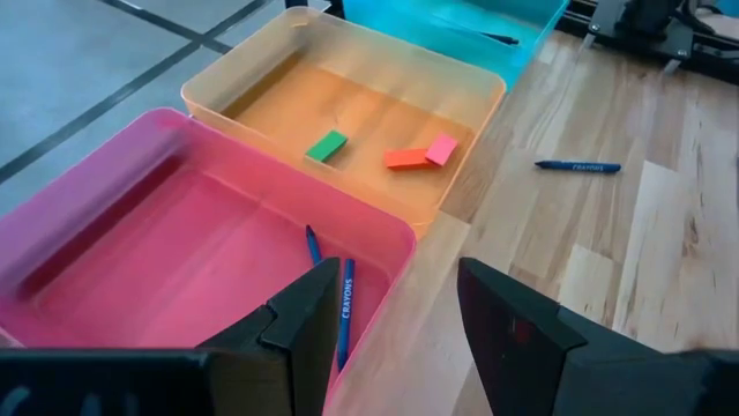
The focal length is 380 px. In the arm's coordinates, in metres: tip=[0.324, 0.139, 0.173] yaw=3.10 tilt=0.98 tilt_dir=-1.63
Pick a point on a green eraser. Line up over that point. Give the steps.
Green eraser: pixel (331, 142)
Spot straight below the gripper: (379, 396)
Offset right in the image ≈ -0.047 m
Offset up in the image ≈ 0.229 m
Image right, in the arm's axes = (cos(yaw), sin(yaw)) = (cos(3.10), sin(3.10)) = (-0.999, 0.042)
Image up, in the arm's axes = (-sin(yaw), cos(yaw)) = (-0.042, -0.999)
Move = offset right × image right + offset up × image up = -0.047 × (-0.999, 0.042) + 0.229 × (-0.042, -0.999) = (0.037, -0.231) m
Target = tip + move = (0.324, 0.139) + (0.037, -0.231) = (0.361, -0.092) m
Length of the move = √(0.037² + (-0.231)²) = 0.234 m
Already lined up (within 0.02 m)? 0.234 ≥ 0.02, so no
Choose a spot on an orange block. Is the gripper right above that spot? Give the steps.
Orange block: pixel (401, 160)
Spot straight below the gripper: (379, 396)
Offset right in the image ≈ 0.022 m
Offset up in the image ≈ 0.209 m
Image right, in the arm's axes = (cos(yaw), sin(yaw)) = (cos(3.10), sin(3.10)) = (-0.999, 0.042)
Image up, in the arm's axes = (-sin(yaw), cos(yaw)) = (-0.042, -0.999)
Move = offset right × image right + offset up × image up = 0.022 × (-0.999, 0.042) + 0.209 × (-0.042, -0.999) = (-0.031, -0.208) m
Target = tip + move = (0.324, 0.139) + (-0.031, -0.208) = (0.293, -0.069) m
Length of the move = √((-0.031)² + (-0.208)²) = 0.210 m
Lined up (within 0.02 m)? 0.210 ≥ 0.02, so no
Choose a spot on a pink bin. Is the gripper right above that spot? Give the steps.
Pink bin: pixel (155, 244)
Spot straight below the gripper: (379, 396)
Offset right in the image ≈ -0.190 m
Offset up in the image ≈ 0.114 m
Image right, in the arm's axes = (cos(yaw), sin(yaw)) = (cos(3.10), sin(3.10)) = (-0.999, 0.042)
Image up, in the arm's axes = (-sin(yaw), cos(yaw)) = (-0.042, -0.999)
Move = offset right × image right + offset up × image up = -0.190 × (-0.999, 0.042) + 0.114 × (-0.042, -0.999) = (0.185, -0.122) m
Target = tip + move = (0.324, 0.139) + (0.185, -0.122) = (0.509, 0.017) m
Length of the move = √(0.185² + (-0.122)²) = 0.222 m
Lined up (within 0.02 m)? 0.222 ≥ 0.02, so no
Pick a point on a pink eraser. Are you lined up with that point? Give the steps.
Pink eraser: pixel (440, 150)
Spot straight below the gripper: (379, 396)
Offset right in the image ≈ 0.062 m
Offset up in the image ≈ 0.220 m
Image right, in the arm's axes = (cos(yaw), sin(yaw)) = (cos(3.10), sin(3.10)) = (-0.999, 0.042)
Image up, in the arm's axes = (-sin(yaw), cos(yaw)) = (-0.042, -0.999)
Move = offset right × image right + offset up × image up = 0.062 × (-0.999, 0.042) + 0.220 × (-0.042, -0.999) = (-0.071, -0.217) m
Target = tip + move = (0.324, 0.139) + (-0.071, -0.217) = (0.253, -0.078) m
Length of the move = √((-0.071)² + (-0.217)²) = 0.228 m
Lined up (within 0.02 m)? 0.228 ≥ 0.02, so no
